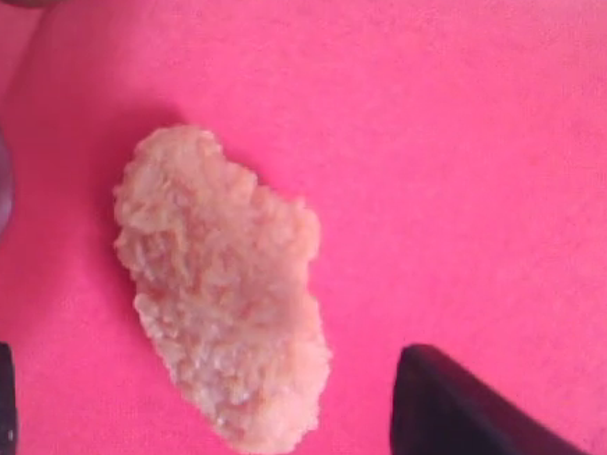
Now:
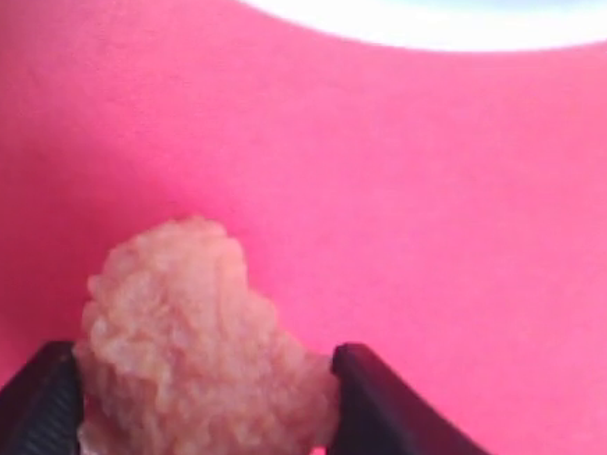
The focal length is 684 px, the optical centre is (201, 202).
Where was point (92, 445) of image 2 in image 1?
moved
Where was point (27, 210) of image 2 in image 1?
[140, 136]
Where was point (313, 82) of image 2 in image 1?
[397, 29]
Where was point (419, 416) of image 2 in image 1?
on the gripper
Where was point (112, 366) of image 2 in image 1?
moved
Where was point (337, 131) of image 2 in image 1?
[416, 73]
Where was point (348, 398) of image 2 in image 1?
on the gripper
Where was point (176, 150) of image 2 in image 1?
[272, 87]
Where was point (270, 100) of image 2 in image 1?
[358, 44]
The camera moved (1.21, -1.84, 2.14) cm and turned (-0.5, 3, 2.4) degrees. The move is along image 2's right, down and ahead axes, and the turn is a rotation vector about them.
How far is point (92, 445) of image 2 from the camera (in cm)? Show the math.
In image 1: it moved, so can't triangulate
Depth by eye ≈ 11.2 cm
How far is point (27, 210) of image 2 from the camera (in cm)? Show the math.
In image 1: (140, 136)
Lens distortion: small
With the camera's turn undone = (140, 136) rotated by (0.5, -3, -2.4) degrees = (101, 133)
Shift in y = 133 - 210 = -77 px
Pixels from centre = 133 - 202 = -69 px
Depth = (focal length * move down - pixels from centre * move ahead) / shift = (684 * (-1.84) - (-69) * 2.14) / (-77) = (-1258.56 - (-147.66)) / (-77) = -1110.9 / (-77) = 14.4 cm
